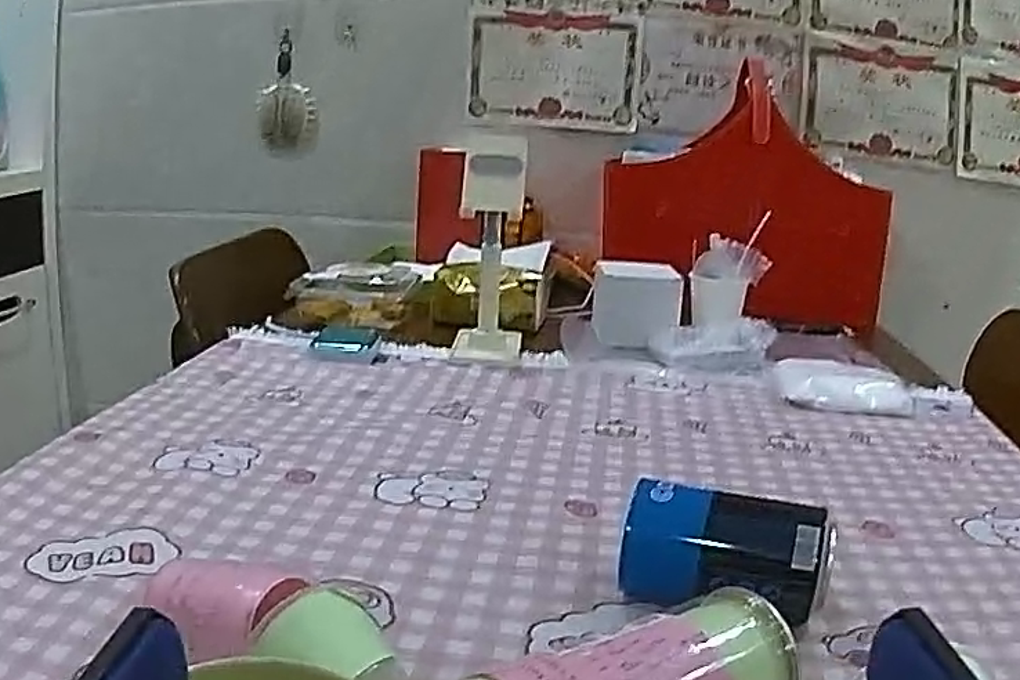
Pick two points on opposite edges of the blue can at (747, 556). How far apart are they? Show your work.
Real size ≈ 11.1 cm
Edges: (622, 536), (825, 570)
Apparent size = √((825 − 622)² + (570 − 536)²) = 206 px
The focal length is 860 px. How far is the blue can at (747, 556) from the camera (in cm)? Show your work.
Distance from the camera = focal length × real size ÷ apparent size = 860 × 11.1 ÷ 206 = 46.3 cm
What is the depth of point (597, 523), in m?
0.568
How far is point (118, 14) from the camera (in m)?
1.388
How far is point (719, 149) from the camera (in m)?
1.137
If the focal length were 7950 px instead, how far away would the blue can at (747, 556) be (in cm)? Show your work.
Distance from the camera = focal length × real size ÷ apparent size = 7950 × 11.1 ÷ 206 = 428.4 cm
